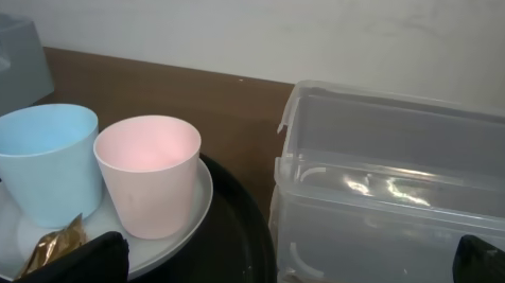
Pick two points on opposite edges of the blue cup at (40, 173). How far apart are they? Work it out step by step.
True size ≈ 9.9 cm
Edges: (36, 106), (44, 226)
Size in the image = √((44 − 36)² + (226 − 106)²) = 120 px
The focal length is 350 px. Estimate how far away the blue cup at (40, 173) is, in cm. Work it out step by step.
Depth = focal length × true size / size in the image = 350 × 9.9 / 120 = 28.9 cm
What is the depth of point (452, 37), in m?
0.551
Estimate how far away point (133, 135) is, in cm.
28.2
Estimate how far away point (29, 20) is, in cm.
45.7
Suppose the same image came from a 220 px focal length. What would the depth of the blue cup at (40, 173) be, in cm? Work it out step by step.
Depth = focal length × true size / size in the image = 220 × 9.9 / 120 = 18.1 cm
